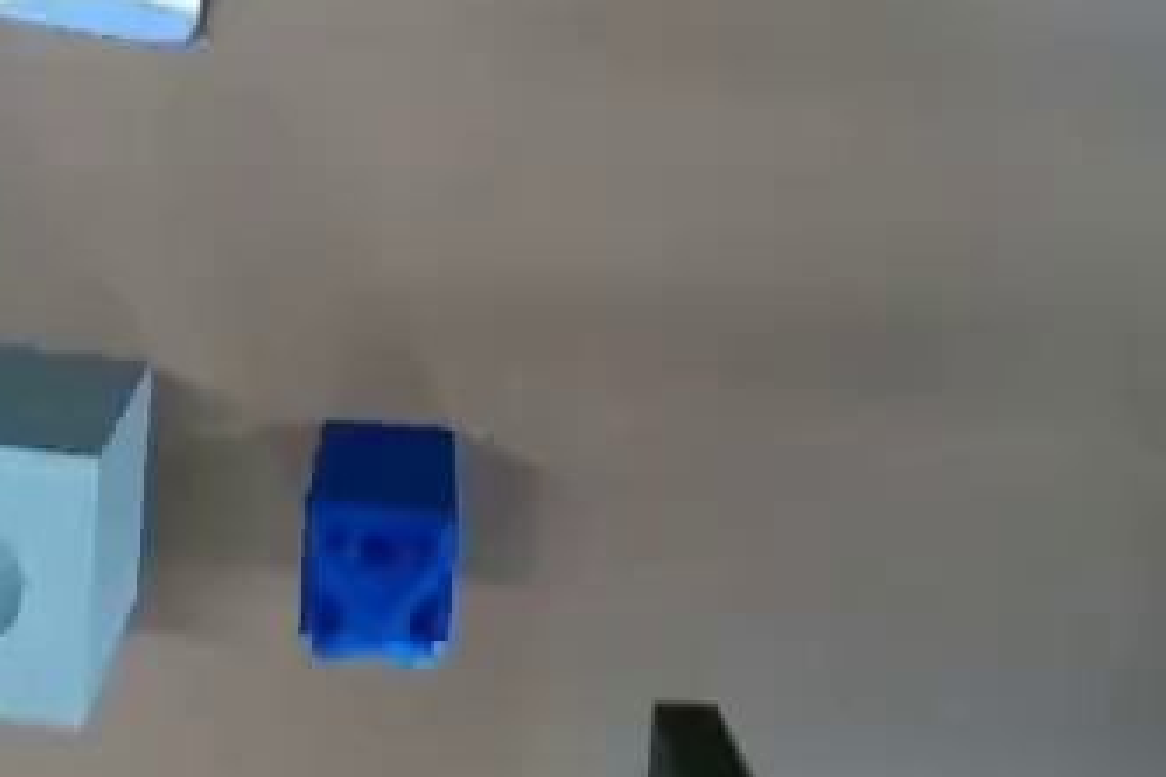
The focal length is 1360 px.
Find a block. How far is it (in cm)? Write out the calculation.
Location: (386, 484)
Endpoints: (307, 537), (457, 547)
Size in the image = sqrt((457 - 307)^2 + (547 - 537)^2) = 150 px
Real size: about 4.4 cm
Distance = focal length * real size / size in the image = 1360 * 4.4 / 150 = 39.9 cm
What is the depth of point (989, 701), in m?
0.486
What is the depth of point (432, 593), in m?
0.396
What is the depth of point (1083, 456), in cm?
45.8
